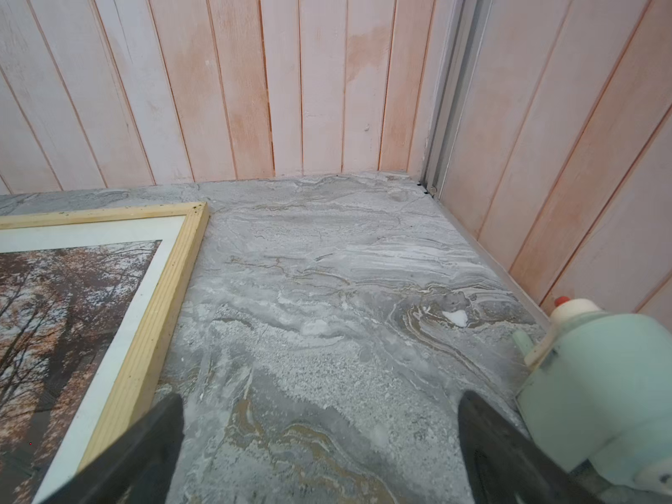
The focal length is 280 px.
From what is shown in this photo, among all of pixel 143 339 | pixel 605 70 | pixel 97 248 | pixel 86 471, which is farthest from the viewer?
pixel 97 248

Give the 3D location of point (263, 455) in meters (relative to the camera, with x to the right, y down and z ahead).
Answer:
(-0.046, 0.119, 0.176)

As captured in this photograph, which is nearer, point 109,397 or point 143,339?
point 109,397

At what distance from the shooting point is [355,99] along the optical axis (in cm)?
44.5

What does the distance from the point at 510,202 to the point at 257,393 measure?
369mm

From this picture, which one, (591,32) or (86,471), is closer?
(86,471)

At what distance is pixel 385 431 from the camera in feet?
0.625

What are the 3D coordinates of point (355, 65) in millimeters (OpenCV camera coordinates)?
(28, -261, 420)

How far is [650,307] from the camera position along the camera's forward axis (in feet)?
0.820

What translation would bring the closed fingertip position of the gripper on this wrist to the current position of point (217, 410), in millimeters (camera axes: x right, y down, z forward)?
(-77, 55, 100)

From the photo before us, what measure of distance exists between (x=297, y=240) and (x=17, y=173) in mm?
469

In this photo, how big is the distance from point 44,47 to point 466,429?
22.82 inches

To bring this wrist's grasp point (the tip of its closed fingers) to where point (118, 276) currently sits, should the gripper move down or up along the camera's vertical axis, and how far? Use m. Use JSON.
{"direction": "up", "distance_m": 0.026}

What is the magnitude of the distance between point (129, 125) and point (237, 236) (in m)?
0.254

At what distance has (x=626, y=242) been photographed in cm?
26.2

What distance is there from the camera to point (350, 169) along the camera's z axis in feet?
1.652

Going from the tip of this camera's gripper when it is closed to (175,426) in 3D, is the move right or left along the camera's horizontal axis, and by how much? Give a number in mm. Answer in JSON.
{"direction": "left", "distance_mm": 44}

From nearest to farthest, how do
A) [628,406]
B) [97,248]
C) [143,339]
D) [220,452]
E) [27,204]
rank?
[628,406] < [220,452] < [143,339] < [97,248] < [27,204]

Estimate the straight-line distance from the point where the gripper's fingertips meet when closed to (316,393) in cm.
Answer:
12.2

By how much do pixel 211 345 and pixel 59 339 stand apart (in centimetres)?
12.3

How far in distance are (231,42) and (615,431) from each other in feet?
1.652

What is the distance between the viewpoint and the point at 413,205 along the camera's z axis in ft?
1.385

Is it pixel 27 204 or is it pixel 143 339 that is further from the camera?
pixel 27 204

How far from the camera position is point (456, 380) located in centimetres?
22.0

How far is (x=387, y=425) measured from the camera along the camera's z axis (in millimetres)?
193

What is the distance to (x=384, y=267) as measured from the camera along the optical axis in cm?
31.5

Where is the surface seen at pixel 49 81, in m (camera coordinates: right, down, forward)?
(-0.396, -0.221, 0.362)
